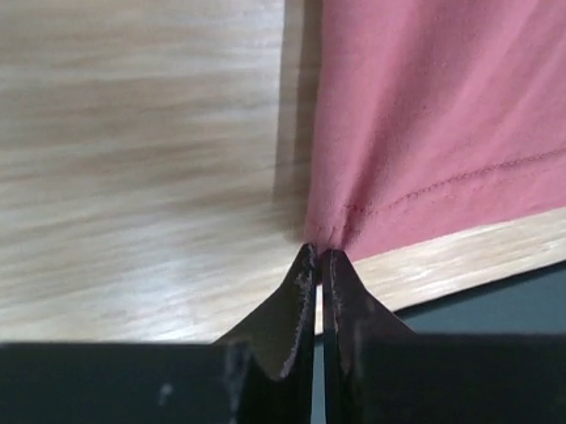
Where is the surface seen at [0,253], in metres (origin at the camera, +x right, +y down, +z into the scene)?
(-0.066, 0.010, 0.128)

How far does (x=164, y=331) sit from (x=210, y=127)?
6.7cm

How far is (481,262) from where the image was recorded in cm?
20.1

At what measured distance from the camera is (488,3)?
130 mm

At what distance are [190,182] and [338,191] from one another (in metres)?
0.04

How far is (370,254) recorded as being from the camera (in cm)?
16.6

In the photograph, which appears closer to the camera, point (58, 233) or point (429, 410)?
point (429, 410)

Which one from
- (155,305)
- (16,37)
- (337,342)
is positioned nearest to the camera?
(337,342)

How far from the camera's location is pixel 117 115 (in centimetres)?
12.0

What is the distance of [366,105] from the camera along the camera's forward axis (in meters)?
0.14

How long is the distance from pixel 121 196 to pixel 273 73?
0.05 m

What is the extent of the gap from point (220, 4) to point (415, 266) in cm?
11.7

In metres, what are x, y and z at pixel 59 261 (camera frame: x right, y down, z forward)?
(-0.055, 0.012, 0.134)

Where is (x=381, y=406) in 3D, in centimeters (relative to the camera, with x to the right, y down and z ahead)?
(0.6, 1.2, 3.2)

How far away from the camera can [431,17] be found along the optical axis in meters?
0.13

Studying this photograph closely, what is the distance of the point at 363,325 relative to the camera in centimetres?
8.8

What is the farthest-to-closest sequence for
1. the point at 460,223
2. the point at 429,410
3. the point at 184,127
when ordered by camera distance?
the point at 460,223 > the point at 184,127 > the point at 429,410

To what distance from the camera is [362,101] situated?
0.13 metres

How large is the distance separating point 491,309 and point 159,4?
183 millimetres

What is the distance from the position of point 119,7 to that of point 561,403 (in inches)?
4.21

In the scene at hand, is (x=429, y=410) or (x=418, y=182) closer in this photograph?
(x=429, y=410)

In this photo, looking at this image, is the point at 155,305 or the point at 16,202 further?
the point at 155,305

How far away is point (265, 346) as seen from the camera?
80mm
